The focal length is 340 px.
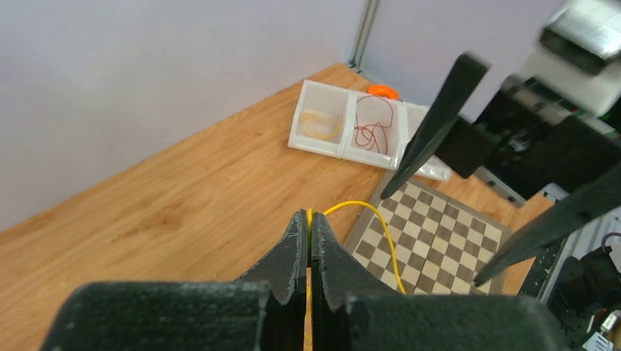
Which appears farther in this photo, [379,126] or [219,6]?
[379,126]

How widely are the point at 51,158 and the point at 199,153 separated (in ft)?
0.843

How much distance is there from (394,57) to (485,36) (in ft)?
0.847

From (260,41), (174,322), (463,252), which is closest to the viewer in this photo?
(174,322)

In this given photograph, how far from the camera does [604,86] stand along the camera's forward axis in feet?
0.684

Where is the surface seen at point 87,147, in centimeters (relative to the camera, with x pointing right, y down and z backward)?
(-38.4, -4.8, -58.3)

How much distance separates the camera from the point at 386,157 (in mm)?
740

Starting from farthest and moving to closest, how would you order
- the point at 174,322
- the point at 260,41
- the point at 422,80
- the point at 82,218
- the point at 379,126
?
the point at 422,80, the point at 379,126, the point at 260,41, the point at 82,218, the point at 174,322

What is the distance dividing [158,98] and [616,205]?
2.143 feet

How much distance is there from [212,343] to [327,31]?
0.953 metres

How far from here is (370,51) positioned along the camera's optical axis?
3.410 ft

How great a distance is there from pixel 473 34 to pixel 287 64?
45.7 cm

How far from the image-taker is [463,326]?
0.032 meters

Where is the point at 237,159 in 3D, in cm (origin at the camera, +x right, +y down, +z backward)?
(-15.7, -3.5, -73.5)

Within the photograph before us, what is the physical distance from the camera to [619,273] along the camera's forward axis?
1.697 ft

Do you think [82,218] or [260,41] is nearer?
[82,218]

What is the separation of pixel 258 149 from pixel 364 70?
0.517 m

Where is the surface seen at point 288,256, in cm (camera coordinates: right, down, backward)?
(-0.6, 2.2, -9.4)

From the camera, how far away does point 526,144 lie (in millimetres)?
250

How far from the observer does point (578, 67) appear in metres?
0.211

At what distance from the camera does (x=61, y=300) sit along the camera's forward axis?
1.667 ft

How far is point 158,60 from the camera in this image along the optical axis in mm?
584

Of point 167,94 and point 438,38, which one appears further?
point 438,38
